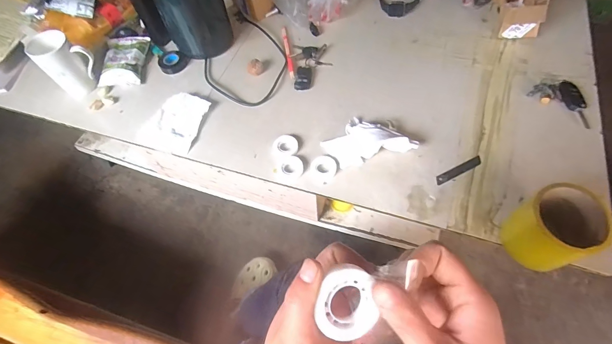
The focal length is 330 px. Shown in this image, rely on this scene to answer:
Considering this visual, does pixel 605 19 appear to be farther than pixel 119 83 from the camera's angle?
Yes

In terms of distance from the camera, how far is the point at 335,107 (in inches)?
26.98

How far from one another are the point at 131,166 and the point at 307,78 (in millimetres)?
732

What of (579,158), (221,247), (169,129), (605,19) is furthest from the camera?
(605,19)

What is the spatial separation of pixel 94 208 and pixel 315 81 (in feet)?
2.902

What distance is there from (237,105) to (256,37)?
214mm

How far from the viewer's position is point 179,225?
105.1cm

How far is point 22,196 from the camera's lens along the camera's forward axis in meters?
1.147

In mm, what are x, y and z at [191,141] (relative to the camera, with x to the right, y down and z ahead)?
(-238, -64, 680)

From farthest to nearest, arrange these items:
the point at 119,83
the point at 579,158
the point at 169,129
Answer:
1. the point at 119,83
2. the point at 169,129
3. the point at 579,158

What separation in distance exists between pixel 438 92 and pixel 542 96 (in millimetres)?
191

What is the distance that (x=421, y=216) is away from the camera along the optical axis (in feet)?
1.808

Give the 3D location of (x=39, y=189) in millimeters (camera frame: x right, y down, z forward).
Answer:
(-943, 60, 1158)

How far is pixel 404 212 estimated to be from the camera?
55.7 cm

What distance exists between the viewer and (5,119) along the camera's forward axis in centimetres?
127.4

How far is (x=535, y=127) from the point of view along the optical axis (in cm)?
60.7

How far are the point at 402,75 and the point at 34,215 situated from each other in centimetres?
124.3

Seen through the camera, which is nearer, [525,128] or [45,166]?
[525,128]

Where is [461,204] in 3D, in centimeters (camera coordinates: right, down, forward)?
(26.2, 5.4, 55.1)

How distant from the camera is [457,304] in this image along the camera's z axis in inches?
8.48

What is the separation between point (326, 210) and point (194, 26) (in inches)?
22.43

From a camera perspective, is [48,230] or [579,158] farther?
[48,230]

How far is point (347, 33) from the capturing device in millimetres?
796
